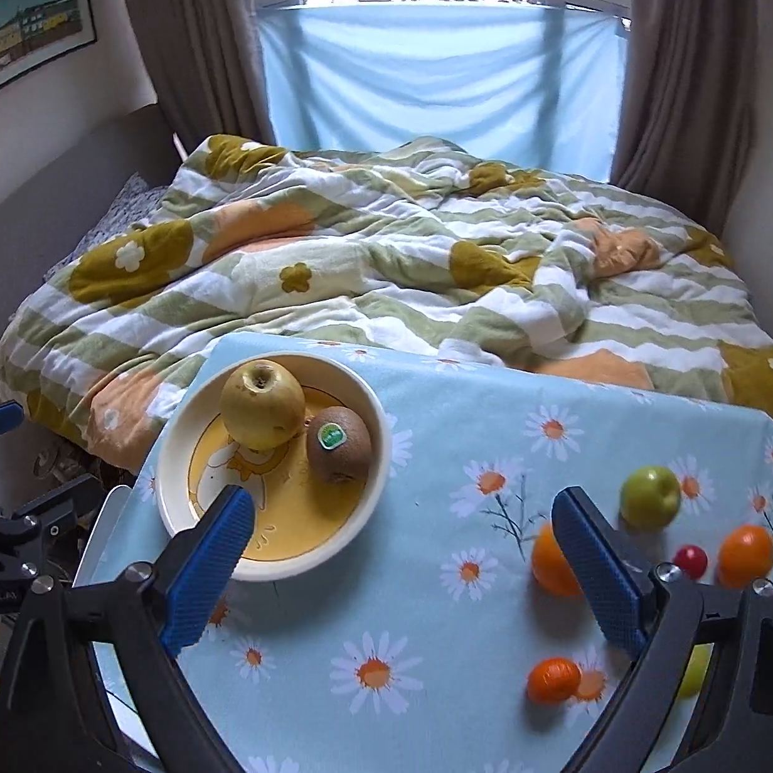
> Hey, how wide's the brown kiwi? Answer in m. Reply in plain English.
A gripper closing on the brown kiwi needs an opening of about 0.048m.
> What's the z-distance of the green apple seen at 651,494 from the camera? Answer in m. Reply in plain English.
The depth at the green apple seen at 651,494 is 0.225m.
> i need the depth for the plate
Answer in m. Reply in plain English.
The camera is separated from the plate by 0.274m.
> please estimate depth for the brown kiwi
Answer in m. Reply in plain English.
Along the camera's viewing axis, the brown kiwi is 0.272m out.
